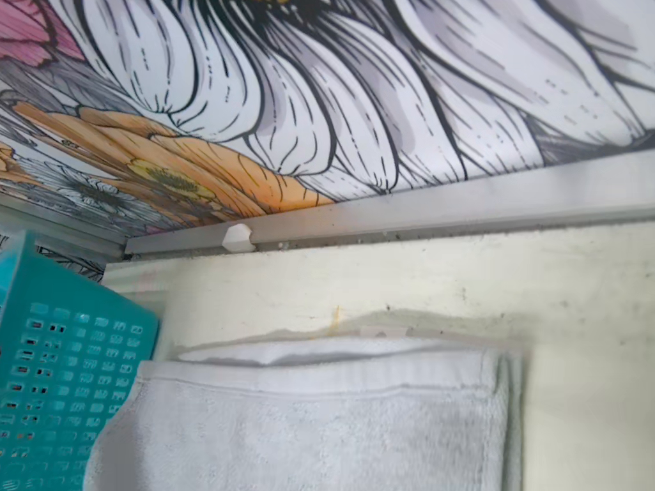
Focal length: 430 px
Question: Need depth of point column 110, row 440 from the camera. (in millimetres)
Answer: 353 millimetres

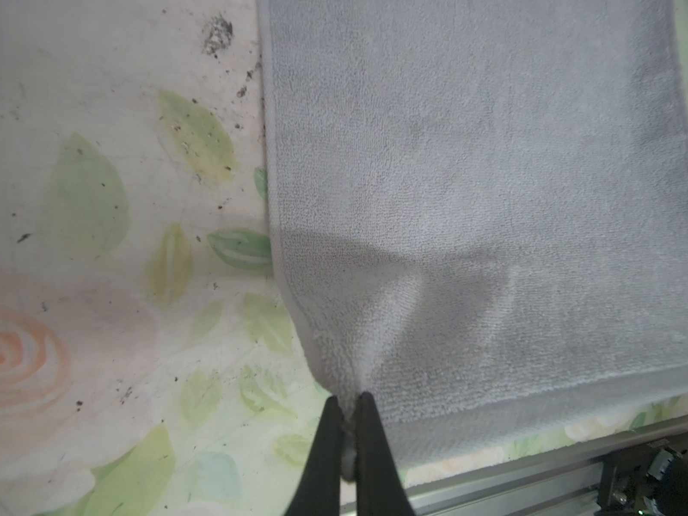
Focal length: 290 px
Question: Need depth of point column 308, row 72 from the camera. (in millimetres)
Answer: 150 millimetres

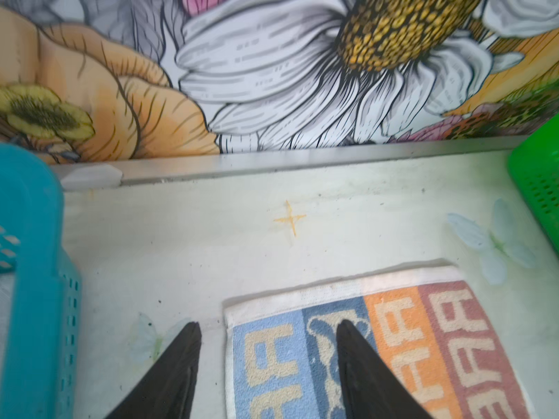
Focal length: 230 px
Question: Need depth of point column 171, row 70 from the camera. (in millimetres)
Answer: 169 millimetres

